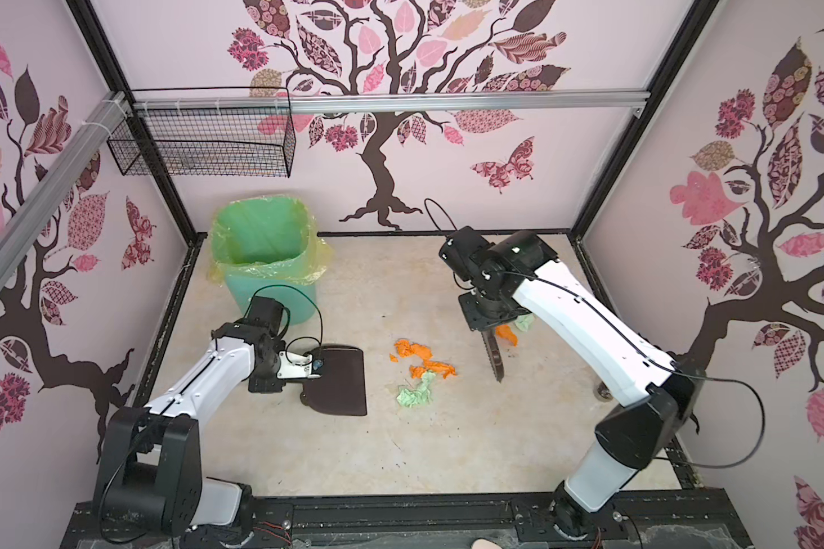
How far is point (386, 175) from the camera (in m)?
1.132
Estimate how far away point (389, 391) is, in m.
0.925
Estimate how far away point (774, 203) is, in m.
0.678
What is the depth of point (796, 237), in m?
0.646
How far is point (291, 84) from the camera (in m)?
0.920
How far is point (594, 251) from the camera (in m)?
1.223
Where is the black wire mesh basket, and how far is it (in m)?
(172, 131), 0.952 m
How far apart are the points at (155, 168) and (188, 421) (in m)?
0.807
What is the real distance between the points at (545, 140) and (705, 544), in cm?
90.7
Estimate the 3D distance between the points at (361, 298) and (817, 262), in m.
0.844
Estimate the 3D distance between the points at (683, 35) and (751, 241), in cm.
43.9
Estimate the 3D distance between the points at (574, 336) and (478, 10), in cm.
67.7
